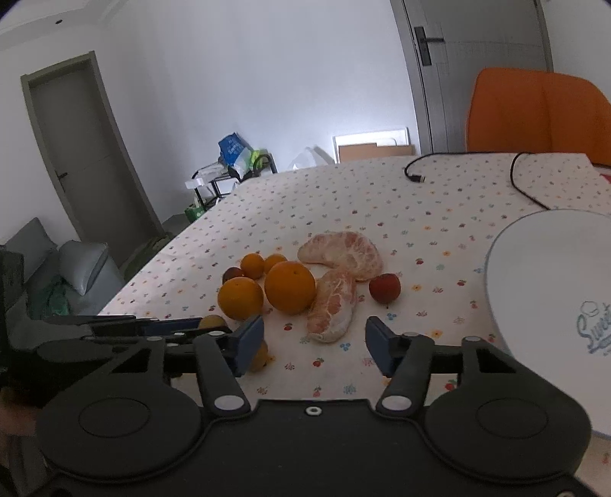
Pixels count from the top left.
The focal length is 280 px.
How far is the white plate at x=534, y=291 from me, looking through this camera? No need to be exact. 162 millimetres
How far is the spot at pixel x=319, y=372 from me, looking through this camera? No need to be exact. 180 millimetres
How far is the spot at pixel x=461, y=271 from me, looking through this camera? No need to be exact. 218 millimetres
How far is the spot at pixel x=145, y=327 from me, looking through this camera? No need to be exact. 194 millimetres
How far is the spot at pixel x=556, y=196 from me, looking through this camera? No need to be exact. 260 millimetres
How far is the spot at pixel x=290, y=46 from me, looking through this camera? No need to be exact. 1412 millimetres
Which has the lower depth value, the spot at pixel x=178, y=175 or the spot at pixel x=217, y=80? the spot at pixel x=217, y=80
